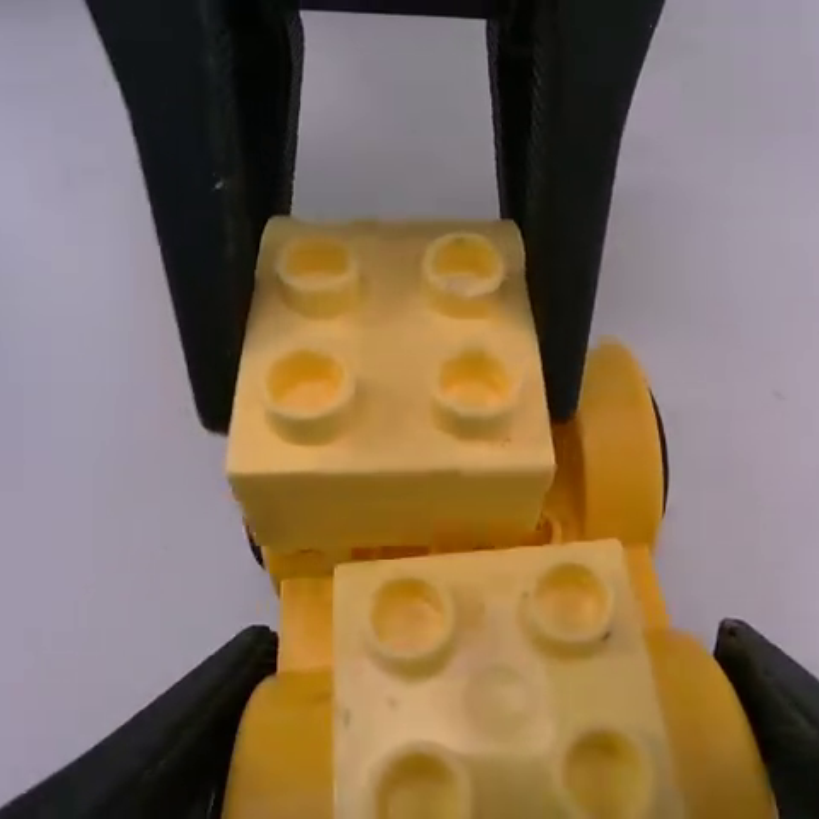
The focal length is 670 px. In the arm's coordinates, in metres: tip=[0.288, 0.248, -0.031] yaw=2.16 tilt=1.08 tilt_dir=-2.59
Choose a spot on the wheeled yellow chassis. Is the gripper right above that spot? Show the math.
Wheeled yellow chassis: at (705, 726)
Spot straight below the gripper: (495, 662)
Error right in the picture ≈ 0.019 m
Error up in the picture ≈ -0.013 m
Picture right, in the arm's axes = (cos(yaw), sin(yaw)) = (cos(2.16), sin(2.16)) = (-0.556, 0.831)
Picture up, in the arm's axes = (-sin(yaw), cos(yaw)) = (-0.831, -0.556)
Move = error right × picture right + error up × picture up = 0.019 × (-0.556, 0.831) + (-0.013) × (-0.831, -0.556) = (0.000, 0.023) m
Target = tip + move = (0.288, 0.248) + (0.000, 0.023) = (0.288, 0.271) m
Distance to move = √(0.000² + 0.023²) = 0.023 m
Lined up (within 0.02 m)? 0.023 ≥ 0.02, so no
